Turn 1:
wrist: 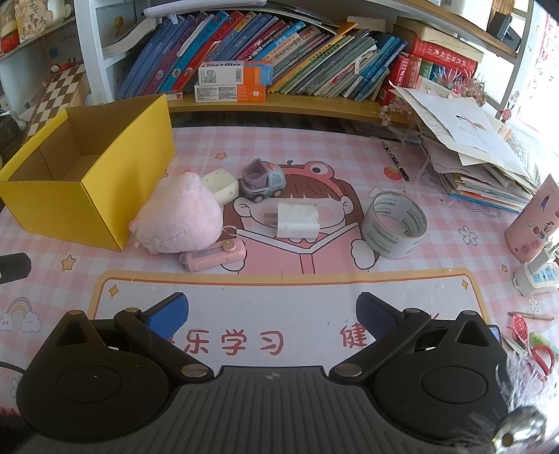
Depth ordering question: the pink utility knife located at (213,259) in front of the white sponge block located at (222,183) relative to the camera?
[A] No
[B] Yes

B

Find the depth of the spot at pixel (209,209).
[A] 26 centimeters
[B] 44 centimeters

A

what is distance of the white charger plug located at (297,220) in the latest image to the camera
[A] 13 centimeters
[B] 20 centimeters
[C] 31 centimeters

C

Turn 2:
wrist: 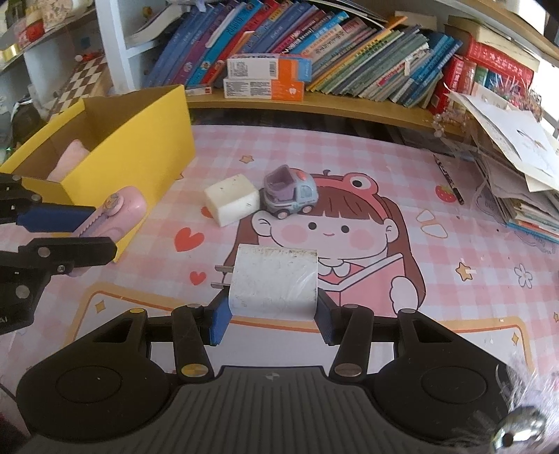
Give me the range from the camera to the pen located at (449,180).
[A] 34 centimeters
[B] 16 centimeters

A

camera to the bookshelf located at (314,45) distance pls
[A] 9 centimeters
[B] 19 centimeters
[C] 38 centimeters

C

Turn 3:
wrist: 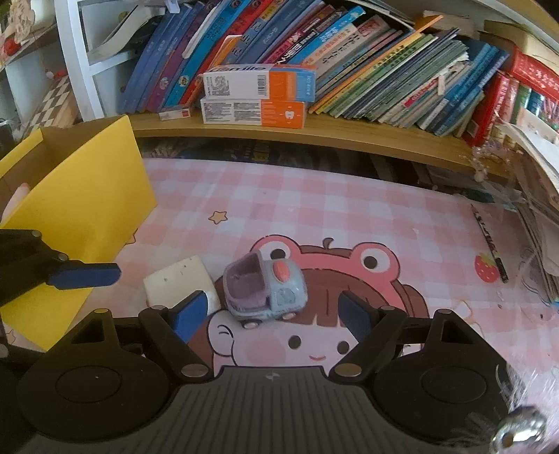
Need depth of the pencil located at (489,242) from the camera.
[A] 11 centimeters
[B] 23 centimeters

B

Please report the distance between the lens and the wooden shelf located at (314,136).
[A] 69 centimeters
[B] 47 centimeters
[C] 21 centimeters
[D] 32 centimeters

D

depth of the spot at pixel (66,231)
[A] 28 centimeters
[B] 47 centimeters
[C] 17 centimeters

C

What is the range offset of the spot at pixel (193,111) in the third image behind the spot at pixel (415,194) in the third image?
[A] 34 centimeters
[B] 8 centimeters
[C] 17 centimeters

B

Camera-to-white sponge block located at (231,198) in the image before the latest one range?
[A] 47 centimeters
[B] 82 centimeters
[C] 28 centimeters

C

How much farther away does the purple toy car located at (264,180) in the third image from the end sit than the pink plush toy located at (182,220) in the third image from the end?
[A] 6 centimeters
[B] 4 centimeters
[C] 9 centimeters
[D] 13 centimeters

C

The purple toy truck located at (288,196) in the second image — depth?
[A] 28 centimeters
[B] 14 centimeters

A

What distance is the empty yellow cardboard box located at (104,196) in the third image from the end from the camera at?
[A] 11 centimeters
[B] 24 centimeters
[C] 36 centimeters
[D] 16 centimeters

B

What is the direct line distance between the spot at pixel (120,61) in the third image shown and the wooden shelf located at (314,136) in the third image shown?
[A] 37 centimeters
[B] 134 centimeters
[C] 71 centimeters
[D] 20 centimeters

A

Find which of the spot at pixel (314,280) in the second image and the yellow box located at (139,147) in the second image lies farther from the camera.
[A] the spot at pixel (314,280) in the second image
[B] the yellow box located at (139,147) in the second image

B

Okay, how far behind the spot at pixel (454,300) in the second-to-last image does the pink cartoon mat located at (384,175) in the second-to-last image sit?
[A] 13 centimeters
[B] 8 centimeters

A

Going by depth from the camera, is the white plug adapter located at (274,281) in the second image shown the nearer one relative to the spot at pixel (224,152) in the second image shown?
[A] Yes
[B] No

A

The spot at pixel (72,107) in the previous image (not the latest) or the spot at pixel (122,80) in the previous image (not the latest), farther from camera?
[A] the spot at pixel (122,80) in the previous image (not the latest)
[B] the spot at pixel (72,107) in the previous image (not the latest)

A

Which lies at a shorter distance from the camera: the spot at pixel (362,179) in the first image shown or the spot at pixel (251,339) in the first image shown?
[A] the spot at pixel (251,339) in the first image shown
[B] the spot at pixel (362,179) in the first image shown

A

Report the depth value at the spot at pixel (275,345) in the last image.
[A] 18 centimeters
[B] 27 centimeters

A

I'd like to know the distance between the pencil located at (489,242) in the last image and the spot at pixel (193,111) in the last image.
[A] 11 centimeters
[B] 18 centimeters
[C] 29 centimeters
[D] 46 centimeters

D

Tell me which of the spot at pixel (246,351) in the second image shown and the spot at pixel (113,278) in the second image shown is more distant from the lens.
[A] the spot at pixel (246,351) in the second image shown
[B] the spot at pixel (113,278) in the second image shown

B

